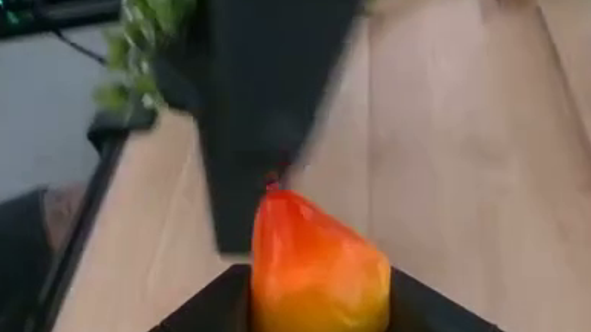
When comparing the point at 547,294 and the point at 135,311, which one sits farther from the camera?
the point at 135,311

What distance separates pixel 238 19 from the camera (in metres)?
0.079

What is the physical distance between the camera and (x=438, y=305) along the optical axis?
8.4 cm

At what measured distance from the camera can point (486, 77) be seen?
0.375 m

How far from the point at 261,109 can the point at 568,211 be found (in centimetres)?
26.7

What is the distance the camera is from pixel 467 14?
0.431 m

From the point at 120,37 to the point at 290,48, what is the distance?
0.254 metres

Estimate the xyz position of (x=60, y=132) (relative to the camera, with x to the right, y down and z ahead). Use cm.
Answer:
(-84.8, -12.1, 176.8)

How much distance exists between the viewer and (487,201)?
0.303m

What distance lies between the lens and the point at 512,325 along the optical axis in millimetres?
251

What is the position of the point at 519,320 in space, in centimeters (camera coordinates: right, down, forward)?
(11.4, 7.9, 25.2)

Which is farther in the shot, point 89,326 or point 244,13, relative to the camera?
point 89,326

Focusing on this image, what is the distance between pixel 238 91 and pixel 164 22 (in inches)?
7.63

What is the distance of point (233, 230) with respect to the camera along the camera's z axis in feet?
0.424

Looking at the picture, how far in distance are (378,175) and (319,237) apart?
246mm

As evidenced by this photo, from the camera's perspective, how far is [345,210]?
0.318 m

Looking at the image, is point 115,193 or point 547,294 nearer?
point 547,294

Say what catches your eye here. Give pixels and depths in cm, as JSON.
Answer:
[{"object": "small orange-red fruit", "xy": [316, 288], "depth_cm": 8.5}]
